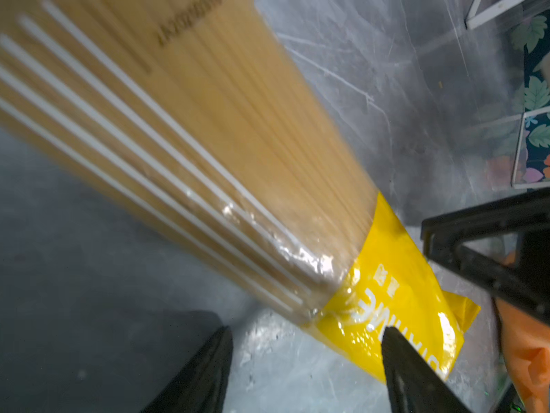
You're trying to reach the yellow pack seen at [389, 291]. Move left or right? right
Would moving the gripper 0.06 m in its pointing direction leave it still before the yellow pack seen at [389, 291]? no
